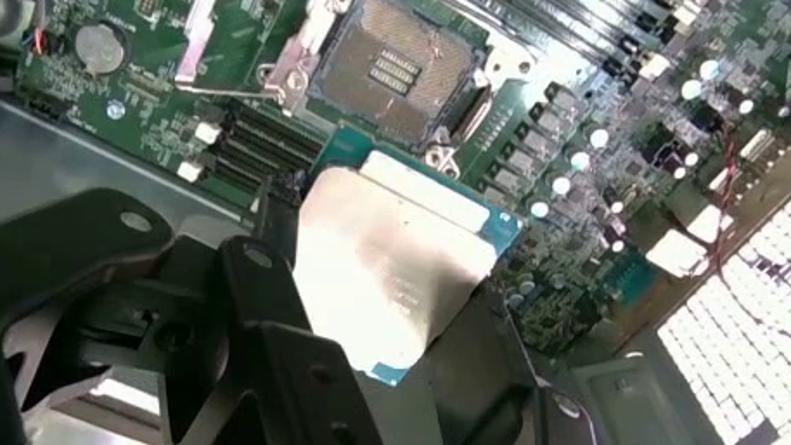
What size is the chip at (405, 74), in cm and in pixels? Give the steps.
Actual size ≈ 5.6 cm
Edge pixels: (335, 38), (452, 99)
Size in the image = √((452 - 335)² + (99 - 38)²) = 132 px
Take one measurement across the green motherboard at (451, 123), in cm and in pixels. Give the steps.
Actual size ≈ 31.0 cm
Edge pixels: (73, 123), (778, 123)
Size in the image = 778 - 73 = 705 px
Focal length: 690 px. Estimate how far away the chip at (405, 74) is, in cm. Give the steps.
Distance = focal length · actual size / size in the image = 690 · 5.6 / 132 = 29.3 cm
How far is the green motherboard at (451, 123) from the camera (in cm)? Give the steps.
Distance = focal length · actual size / size in the image = 690 · 31.0 / 705 = 30.3 cm
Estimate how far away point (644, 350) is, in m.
0.322
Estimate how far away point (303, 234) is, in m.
0.143
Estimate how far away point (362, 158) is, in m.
0.137
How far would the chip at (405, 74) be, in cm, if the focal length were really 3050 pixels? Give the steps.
Distance = focal length · actual size / size in the image = 3050 · 5.6 / 132 = 129.4 cm
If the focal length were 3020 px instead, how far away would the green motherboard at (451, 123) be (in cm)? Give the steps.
Distance = focal length · actual size / size in the image = 3020 · 31.0 / 705 = 132.8 cm
